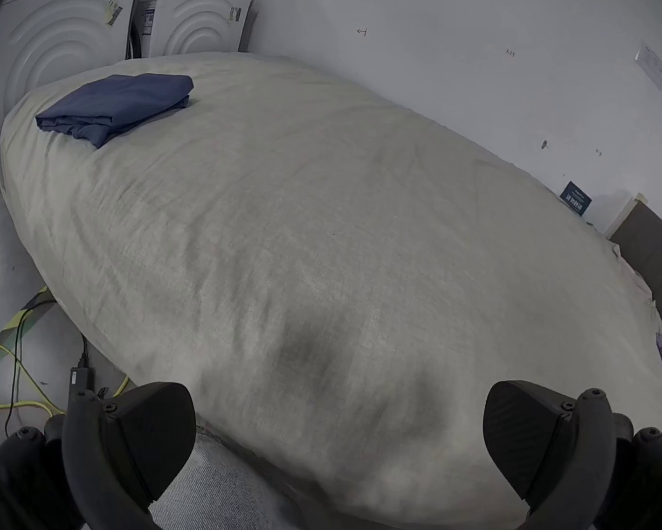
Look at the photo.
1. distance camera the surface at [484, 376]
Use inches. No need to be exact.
Somewhere near 7 inches.
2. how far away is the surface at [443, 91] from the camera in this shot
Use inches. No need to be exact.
Approximately 36 inches.
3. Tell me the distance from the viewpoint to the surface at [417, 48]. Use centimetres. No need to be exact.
Estimated at 85 centimetres.
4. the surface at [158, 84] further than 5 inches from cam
Yep
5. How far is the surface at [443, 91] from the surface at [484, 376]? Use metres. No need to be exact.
That's roughly 1.20 metres.
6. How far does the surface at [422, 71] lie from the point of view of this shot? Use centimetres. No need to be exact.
I'd estimate 91 centimetres.
